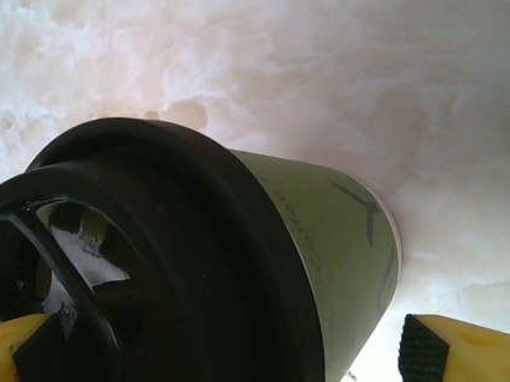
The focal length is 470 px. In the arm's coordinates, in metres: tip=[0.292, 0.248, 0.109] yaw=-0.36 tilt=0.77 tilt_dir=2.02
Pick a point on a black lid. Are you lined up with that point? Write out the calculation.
Black lid: pixel (177, 287)
Going straight down, the gripper lands at: (235, 338)
Gap right in the image ≈ 0.004 m
Gap up in the image ≈ 0.014 m
Image right, in the arm's axes = (cos(yaw), sin(yaw)) = (cos(-0.36), sin(-0.36)) = (0.936, -0.352)
Image up, in the arm's axes = (-sin(yaw), cos(yaw)) = (0.352, 0.936)
Move = gap right × image right + gap up × image up = 0.004 × (0.936, -0.352) + 0.014 × (0.352, 0.936) = (0.009, 0.012) m
Target = tip + move = (0.292, 0.248) + (0.009, 0.012) = (0.301, 0.260) m
Length of the move = √(0.009² + 0.012²) = 0.015 m
Lined up (within 0.02 m)? 0.015 < 0.02, so yes
